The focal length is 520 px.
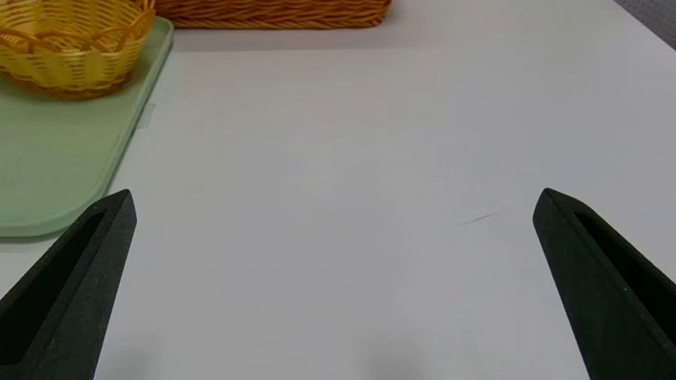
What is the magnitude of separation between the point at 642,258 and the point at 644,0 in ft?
4.971

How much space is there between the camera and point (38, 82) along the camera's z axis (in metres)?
0.338

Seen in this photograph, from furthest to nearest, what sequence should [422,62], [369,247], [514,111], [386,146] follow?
[422,62] → [514,111] → [386,146] → [369,247]

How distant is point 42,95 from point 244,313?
24.6 cm

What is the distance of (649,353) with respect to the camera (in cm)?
8.6

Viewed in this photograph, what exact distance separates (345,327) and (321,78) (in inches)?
8.75

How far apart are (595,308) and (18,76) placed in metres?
0.368

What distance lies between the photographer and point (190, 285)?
0.221 meters

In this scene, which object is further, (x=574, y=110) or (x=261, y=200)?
(x=574, y=110)

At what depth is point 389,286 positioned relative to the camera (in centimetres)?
22.6

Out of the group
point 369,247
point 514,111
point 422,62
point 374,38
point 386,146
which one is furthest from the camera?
point 374,38

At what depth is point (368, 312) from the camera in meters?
0.214

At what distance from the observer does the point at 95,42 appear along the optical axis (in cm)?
32.2

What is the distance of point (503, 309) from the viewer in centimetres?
21.9

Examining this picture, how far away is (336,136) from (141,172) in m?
0.117

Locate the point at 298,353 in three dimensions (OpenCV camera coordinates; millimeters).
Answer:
(-15, 63, 196)

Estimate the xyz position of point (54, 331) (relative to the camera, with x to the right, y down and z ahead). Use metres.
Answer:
(-0.045, 0.022, 0.077)

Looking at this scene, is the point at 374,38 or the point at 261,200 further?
the point at 374,38

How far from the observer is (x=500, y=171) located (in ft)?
0.979

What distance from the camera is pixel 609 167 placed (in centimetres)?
30.5

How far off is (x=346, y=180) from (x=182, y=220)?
90 millimetres

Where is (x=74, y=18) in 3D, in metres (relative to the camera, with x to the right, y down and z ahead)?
(-0.205, -0.133, 0.396)

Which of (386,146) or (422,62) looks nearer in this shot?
(386,146)
